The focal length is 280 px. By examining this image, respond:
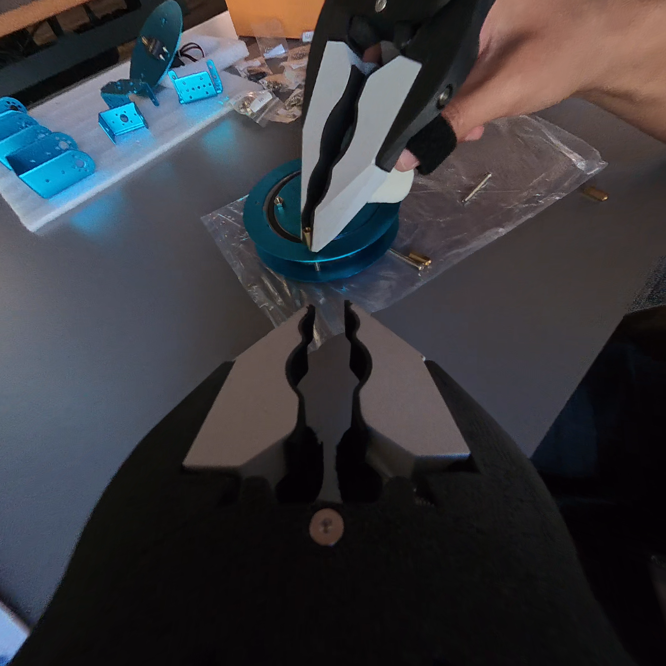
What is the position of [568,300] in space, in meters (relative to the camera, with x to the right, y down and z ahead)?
(0.152, -0.021, 0.181)

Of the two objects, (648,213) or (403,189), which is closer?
(403,189)

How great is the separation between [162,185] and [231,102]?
5.82 inches

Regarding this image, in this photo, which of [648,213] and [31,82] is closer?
[648,213]

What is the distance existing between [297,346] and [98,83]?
0.606 metres

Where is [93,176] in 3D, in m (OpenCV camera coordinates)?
(-0.262, -0.171, 0.306)

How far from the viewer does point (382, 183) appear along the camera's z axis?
0.152 meters

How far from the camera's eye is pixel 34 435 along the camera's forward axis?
0.594 feet

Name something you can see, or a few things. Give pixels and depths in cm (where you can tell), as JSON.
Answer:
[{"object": "clear plastic bag", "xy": [504, 202]}, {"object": "grey table", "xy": [108, 288], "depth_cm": 23.3}]

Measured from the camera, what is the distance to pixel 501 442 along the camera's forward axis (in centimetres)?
6.9

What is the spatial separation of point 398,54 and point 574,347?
188 mm

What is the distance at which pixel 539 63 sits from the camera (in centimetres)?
14.0

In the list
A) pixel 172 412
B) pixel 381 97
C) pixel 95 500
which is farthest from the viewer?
pixel 95 500

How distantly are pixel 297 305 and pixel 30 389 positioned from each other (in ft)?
0.647

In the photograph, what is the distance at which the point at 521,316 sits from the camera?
17.9cm

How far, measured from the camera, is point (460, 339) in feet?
0.582

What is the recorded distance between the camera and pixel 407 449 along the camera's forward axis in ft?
0.219

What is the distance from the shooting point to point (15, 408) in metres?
0.192
